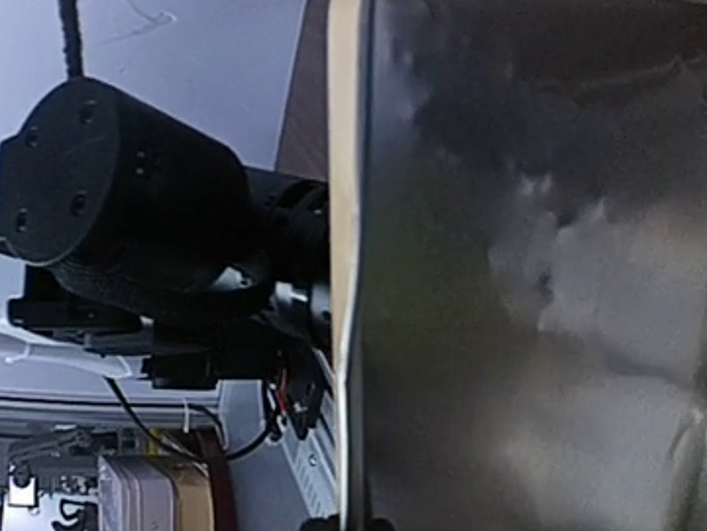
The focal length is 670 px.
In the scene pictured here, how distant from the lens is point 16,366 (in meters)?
0.766

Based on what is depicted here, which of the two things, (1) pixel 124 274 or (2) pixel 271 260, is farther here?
(2) pixel 271 260

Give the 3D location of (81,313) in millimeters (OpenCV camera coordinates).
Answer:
(-112, 22, 260)

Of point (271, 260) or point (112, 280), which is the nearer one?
point (112, 280)

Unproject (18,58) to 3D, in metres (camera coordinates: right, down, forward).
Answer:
(-0.348, -0.208, 0.607)

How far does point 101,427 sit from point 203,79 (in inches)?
18.95

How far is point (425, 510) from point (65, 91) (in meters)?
0.152

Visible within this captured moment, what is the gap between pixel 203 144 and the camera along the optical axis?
0.195 metres

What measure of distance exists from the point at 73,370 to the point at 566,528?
791 mm

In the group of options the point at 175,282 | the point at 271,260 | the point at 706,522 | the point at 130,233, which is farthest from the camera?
the point at 271,260

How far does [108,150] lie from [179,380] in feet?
1.368

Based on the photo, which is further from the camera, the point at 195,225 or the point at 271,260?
the point at 271,260

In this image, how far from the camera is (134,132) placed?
0.551 feet

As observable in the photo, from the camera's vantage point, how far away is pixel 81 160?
6.63 inches

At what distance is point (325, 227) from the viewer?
0.214 m

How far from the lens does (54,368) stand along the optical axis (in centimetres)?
78.5

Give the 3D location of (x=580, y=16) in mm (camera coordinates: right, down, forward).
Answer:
(41, -44, 109)

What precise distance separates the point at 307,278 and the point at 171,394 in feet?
2.308

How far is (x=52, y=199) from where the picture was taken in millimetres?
172

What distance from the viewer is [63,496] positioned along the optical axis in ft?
10.445

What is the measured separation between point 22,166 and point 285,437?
474 mm

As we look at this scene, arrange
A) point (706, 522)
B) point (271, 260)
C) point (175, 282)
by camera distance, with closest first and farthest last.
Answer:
1. point (706, 522)
2. point (175, 282)
3. point (271, 260)

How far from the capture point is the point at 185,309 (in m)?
0.213
